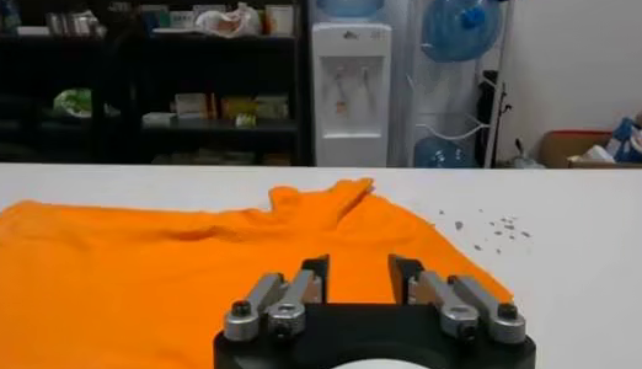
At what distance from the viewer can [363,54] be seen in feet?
4.88

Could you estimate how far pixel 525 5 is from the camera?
171.4cm

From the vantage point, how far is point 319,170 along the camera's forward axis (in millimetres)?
574

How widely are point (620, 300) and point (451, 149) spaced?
1.45m

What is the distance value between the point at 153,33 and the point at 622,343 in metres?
1.73

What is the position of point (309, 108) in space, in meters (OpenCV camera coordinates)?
(-0.048, -0.322, 1.706)

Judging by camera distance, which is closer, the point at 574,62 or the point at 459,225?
the point at 459,225

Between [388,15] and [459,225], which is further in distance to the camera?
[388,15]

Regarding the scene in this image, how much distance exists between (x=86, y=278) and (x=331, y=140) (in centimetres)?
132.1

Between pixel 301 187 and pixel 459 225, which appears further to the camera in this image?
pixel 301 187

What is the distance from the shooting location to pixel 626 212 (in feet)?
1.47

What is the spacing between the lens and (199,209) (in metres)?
0.49

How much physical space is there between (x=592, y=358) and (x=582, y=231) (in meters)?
0.18

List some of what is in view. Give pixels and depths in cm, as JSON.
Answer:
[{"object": "shirt", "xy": [151, 274], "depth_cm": 38.3}]

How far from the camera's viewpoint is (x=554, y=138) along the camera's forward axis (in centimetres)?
189.3

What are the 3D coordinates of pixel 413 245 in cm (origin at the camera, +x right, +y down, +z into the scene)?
(9.4, 6.1, 40.3)

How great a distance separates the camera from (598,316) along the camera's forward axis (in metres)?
0.31

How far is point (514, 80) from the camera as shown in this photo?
1.86 metres
